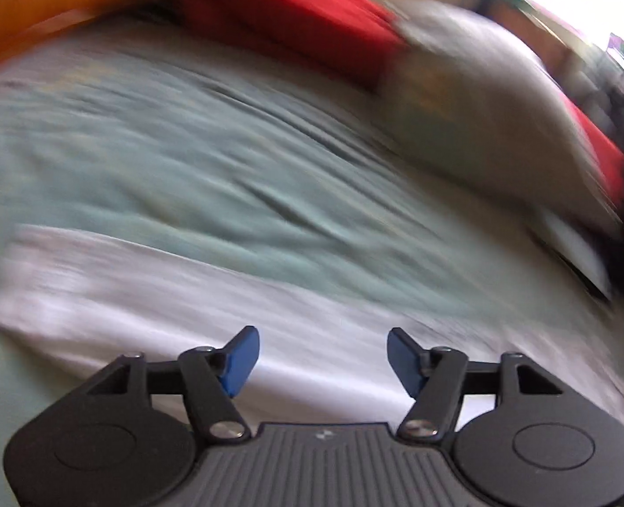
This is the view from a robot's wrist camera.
**Estimate how far from the lens pixel 133,407 is.
A. 35mm
B. 65mm**
B

**Check: pixel 564,124 nearer than 300mm to camera?
A. Yes
B. No**
B

**what depth is pixel 111,400 at
A. 66mm
B. 39mm**
A

**Am I right that pixel 86,320 is closer to the camera than pixel 433,58, or not?
A. Yes
B. No**
A

**Is pixel 91,335 nearer to the camera than pixel 542,102, or the other way round?
A. pixel 91,335
B. pixel 542,102**
A

**Checking: how far is pixel 133,407 from pixel 542,102?
A. 299mm
B. 1218mm
C. 604mm**
C

